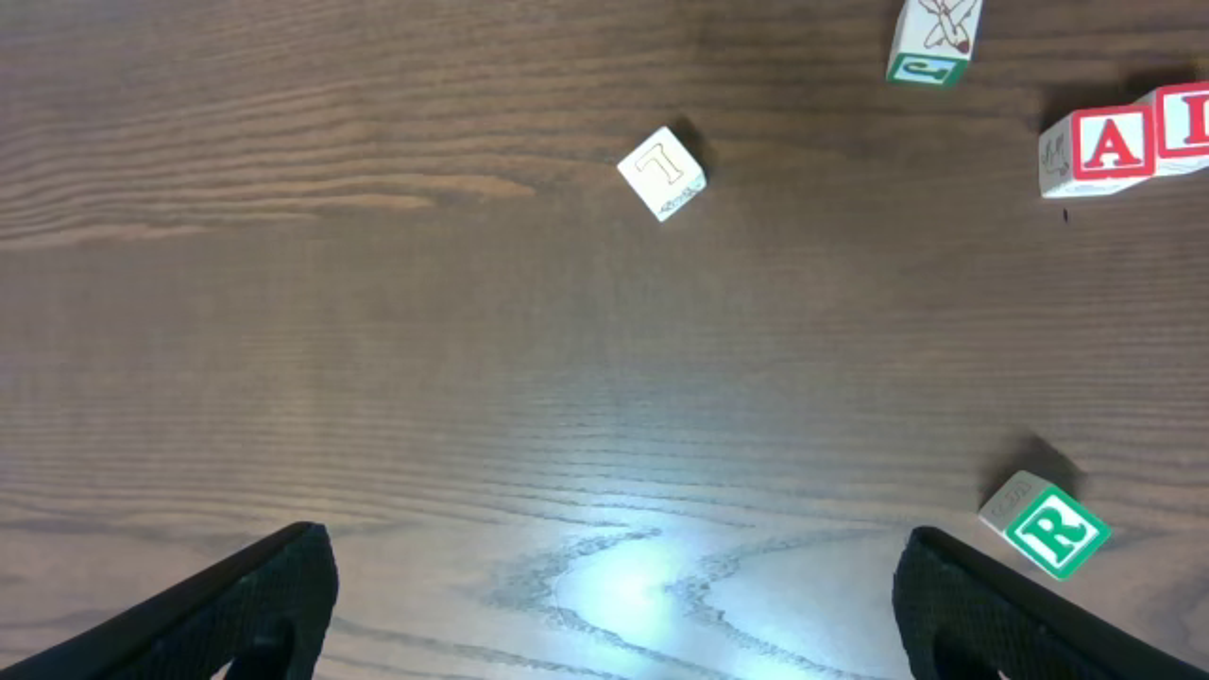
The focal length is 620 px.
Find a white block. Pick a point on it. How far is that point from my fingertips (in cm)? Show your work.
Where the fingertips would meet: pixel (603, 557), depth ≈ 9.5 cm
White block: pixel (937, 50), depth ≈ 26.2 cm
Ahead = object depth − fingertip depth = 26.2 − 9.5 = 16.7 cm
Right of the fingertips ≈ 14.3 cm
Down from the fingertips ≈ -15.9 cm
Distance = √(ahead² + right² + down²) = √(16.7² + 14.3² + (-15.9)²) = 27.1 cm
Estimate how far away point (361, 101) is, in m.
0.357
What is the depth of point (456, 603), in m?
0.342
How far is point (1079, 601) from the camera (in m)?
0.276
